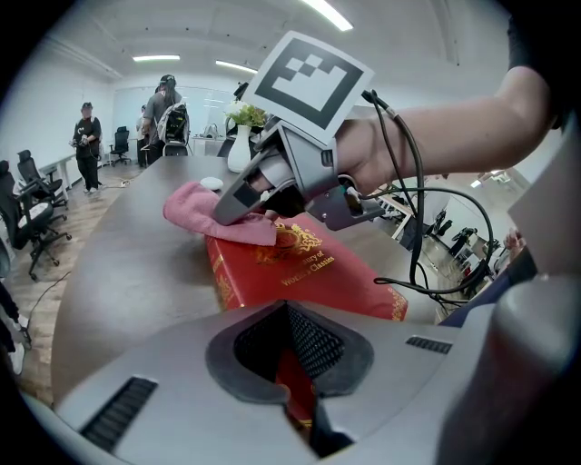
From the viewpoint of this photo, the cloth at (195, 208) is 15 cm away.
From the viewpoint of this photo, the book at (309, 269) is 15 cm away.
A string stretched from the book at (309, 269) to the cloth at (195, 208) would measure 15 cm.
